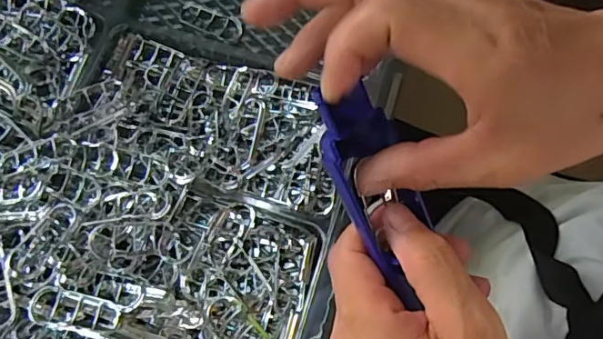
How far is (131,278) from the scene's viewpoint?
0.324 metres

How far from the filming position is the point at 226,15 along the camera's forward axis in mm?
412

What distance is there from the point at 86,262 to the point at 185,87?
14.1cm

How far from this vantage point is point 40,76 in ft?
1.206

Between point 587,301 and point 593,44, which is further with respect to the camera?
point 587,301

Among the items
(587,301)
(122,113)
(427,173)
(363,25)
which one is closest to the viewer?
(363,25)

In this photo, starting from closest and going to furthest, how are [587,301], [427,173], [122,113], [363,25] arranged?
[363,25] < [427,173] < [587,301] < [122,113]

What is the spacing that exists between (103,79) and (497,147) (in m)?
0.279

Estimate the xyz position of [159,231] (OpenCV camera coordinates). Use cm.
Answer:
(-9.2, 4.0, 33.4)

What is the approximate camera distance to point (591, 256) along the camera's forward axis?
32.7 centimetres

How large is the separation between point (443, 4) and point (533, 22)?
35mm

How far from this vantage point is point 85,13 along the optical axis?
1.271 ft

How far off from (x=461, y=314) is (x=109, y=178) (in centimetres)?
23.0

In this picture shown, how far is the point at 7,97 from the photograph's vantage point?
35.0 centimetres

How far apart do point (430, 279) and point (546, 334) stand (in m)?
0.128

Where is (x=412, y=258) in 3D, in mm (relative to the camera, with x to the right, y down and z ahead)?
(49, 39, 231)

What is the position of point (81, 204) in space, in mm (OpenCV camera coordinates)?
(-142, 23, 330)

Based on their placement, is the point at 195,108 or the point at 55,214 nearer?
the point at 55,214

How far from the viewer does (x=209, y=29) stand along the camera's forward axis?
40.7cm

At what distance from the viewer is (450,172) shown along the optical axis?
22.3 centimetres

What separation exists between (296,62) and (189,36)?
179mm

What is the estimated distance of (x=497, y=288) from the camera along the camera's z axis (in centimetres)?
34.4

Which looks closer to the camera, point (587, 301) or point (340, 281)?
point (340, 281)
